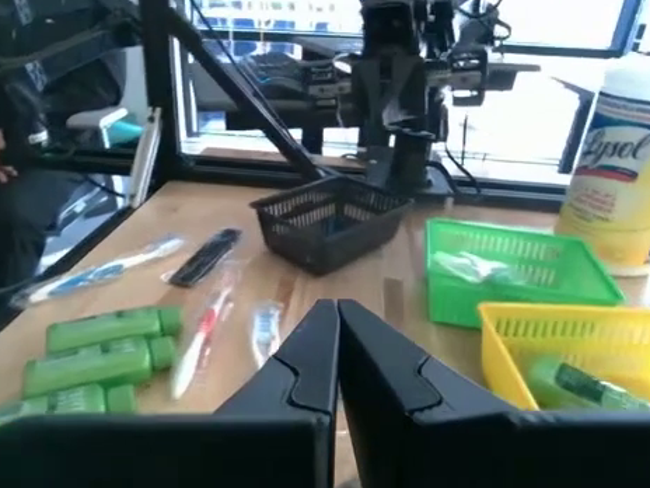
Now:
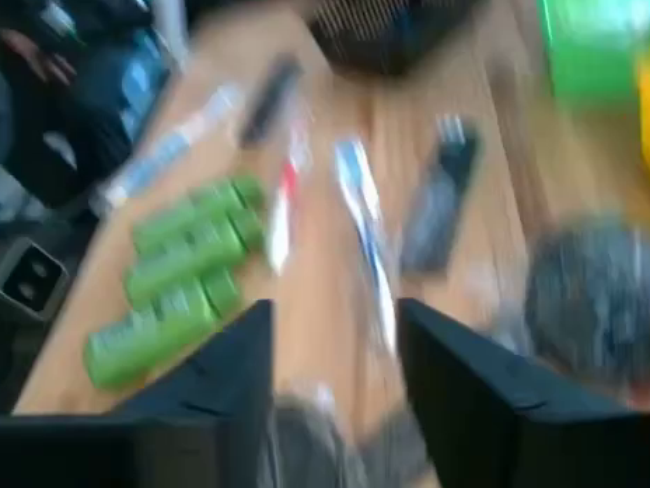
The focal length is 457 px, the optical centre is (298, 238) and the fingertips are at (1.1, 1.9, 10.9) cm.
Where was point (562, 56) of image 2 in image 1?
[436, 285]
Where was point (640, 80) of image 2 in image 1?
[484, 317]
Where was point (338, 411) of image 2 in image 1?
out of view
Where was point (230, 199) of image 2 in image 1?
[152, 324]
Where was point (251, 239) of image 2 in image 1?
[161, 362]
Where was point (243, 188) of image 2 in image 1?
[165, 317]
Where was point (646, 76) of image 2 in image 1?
[488, 315]
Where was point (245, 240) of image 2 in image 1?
[156, 361]
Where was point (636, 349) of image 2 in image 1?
out of view
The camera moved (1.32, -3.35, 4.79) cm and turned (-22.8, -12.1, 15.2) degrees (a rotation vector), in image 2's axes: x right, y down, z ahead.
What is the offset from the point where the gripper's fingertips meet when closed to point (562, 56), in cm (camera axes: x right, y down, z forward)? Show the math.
Match in image 1: (436, 285)
Lens distortion: small, but the shift is too small to rely on once the turn is undone
Estimated depth ~ 27.8 cm
Right of the camera ~ 16.2 cm
Down from the camera ~ -11.2 cm
Offset = (right, down, depth) - fingertips = (16.2, -11.2, 27.8) - (1.1, 1.9, 10.9) = (15.1, -13.1, 16.9) cm
Between the fingers? no
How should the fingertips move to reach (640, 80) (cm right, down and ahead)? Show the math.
Match in image 1: (484, 317)
Lens distortion: small, but the shift is too small to rely on once the turn is undone
Estimated depth ~ 23.2 cm
Right of the camera ~ 17.6 cm
Down from the camera ~ -8.1 cm
Offset = (right, down, depth) - fingertips = (17.6, -8.1, 23.2) - (1.1, 1.9, 10.9) = (16.5, -10.0, 12.3) cm
Between the fingers? no
